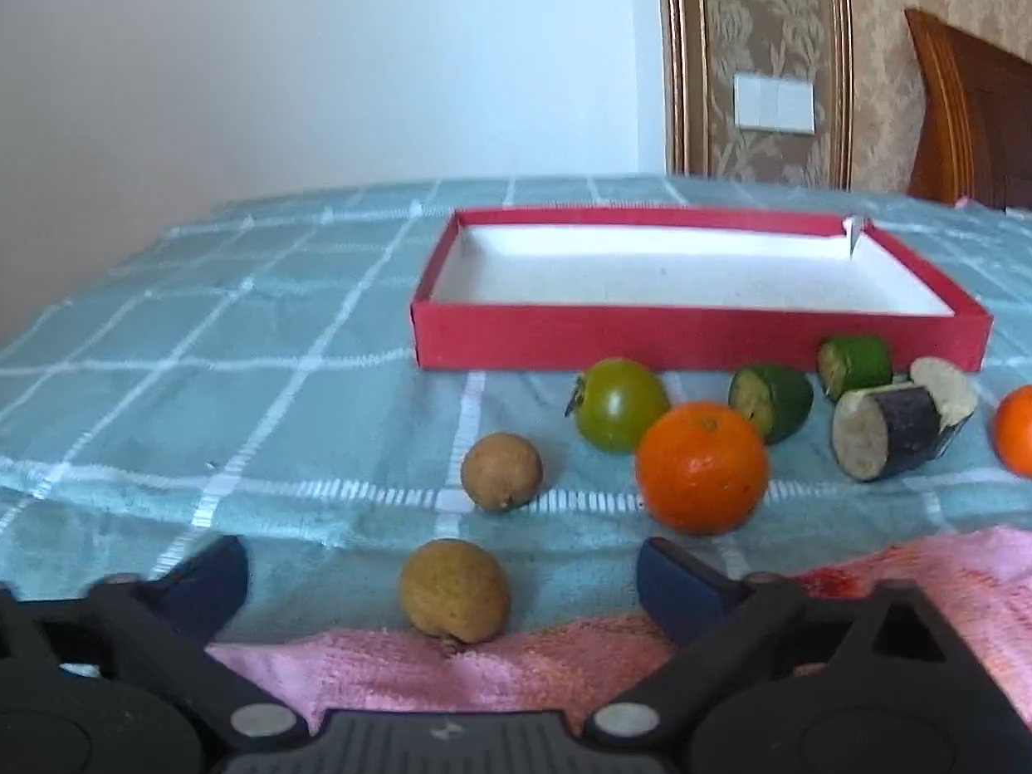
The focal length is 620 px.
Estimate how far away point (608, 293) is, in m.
0.362
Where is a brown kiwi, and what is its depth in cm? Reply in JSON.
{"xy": [455, 591], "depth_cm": 14.8}
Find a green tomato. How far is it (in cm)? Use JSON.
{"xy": [621, 404], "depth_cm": 21.4}
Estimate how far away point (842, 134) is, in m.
0.894
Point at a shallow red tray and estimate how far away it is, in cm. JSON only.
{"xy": [696, 342], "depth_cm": 26.6}
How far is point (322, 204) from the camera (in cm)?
67.8
